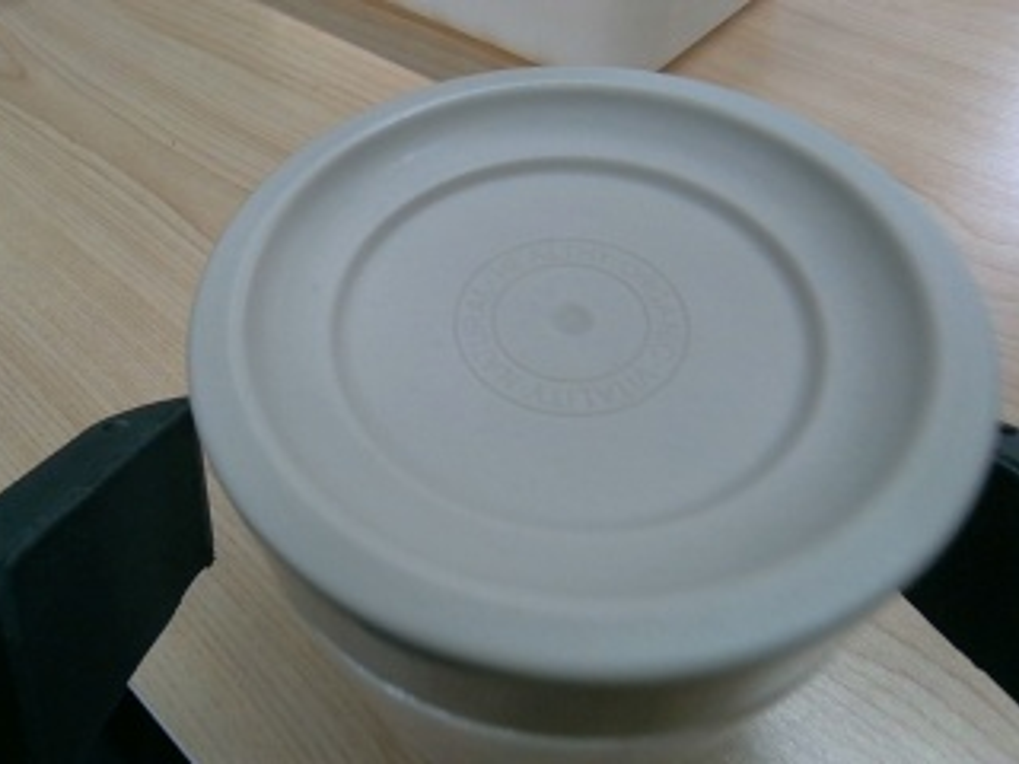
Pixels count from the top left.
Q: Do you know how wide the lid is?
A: Roughly 3.0 inches
